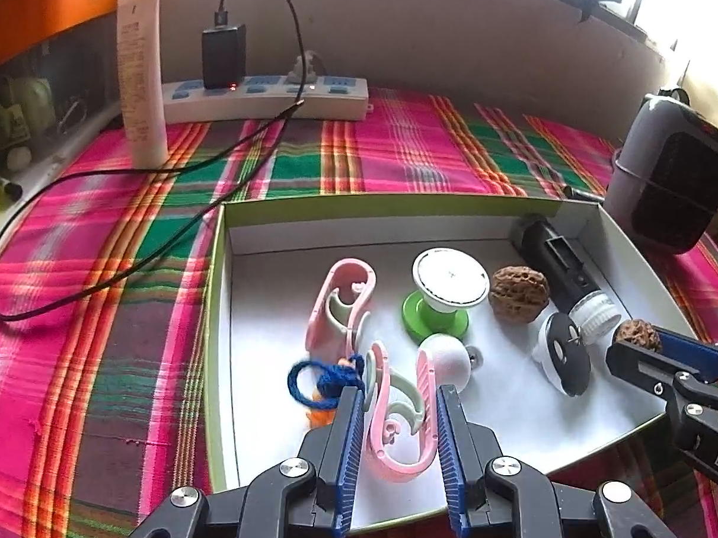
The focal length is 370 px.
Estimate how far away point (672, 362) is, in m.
0.129
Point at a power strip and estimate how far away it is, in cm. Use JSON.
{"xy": [257, 97], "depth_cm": 28.8}
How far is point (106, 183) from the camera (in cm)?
21.1
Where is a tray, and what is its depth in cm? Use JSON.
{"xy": [274, 250], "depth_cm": 18.6}
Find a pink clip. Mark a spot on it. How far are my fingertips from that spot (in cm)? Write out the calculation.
Where the fingertips would meet: pixel (397, 399), depth ≈ 13.1 cm
Pink clip: pixel (350, 276), depth ≈ 16.6 cm
Forward = object depth − fingertip depth = 16.6 − 13.1 = 3.5 cm
Right of the fingertips ≈ -2.1 cm
Down from the fingertips ≈ -4.7 cm
Total distance = √(forward² + right² + down²) = √(3.5² + (-2.1)² + (-4.7)²) = 6.2 cm
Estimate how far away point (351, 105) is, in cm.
31.2
